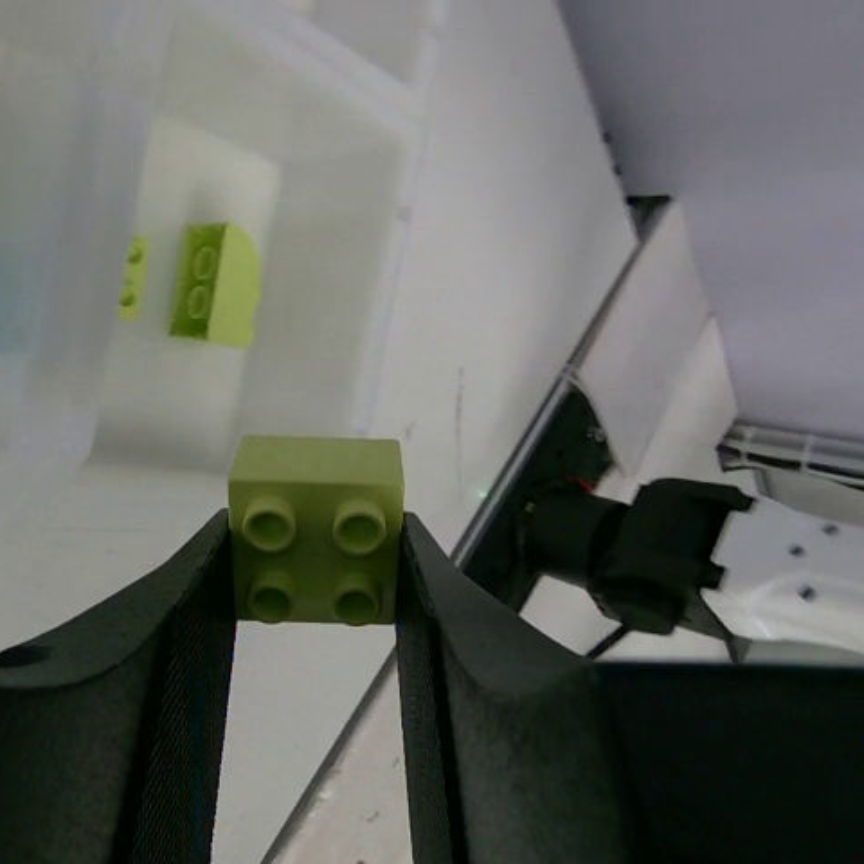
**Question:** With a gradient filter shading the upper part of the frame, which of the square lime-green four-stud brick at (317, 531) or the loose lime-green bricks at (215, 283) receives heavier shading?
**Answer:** The loose lime-green bricks.

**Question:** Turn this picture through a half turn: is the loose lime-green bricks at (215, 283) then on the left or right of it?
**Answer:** Right.

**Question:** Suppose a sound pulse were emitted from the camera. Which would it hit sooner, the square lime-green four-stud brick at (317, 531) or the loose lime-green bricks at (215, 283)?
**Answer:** The square lime-green four-stud brick.

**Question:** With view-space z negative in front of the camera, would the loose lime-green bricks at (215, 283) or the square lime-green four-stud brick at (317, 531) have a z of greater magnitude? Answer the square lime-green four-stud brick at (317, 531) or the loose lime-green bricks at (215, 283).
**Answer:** The loose lime-green bricks.

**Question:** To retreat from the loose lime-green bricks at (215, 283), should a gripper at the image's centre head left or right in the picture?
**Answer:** Right.

